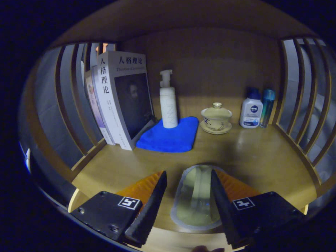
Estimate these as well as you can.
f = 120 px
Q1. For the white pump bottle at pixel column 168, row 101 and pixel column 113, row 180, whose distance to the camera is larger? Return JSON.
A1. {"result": "white pump bottle at pixel column 168, row 101"}

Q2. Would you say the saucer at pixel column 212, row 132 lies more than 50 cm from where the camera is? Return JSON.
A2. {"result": false}

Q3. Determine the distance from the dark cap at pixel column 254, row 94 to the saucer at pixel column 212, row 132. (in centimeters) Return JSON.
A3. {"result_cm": 16.0}

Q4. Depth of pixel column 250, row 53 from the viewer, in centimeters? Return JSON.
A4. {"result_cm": 18.6}

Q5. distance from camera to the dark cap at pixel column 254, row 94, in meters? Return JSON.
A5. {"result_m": 0.223}

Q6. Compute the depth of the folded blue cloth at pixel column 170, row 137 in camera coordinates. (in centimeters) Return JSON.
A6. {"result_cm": 26.1}

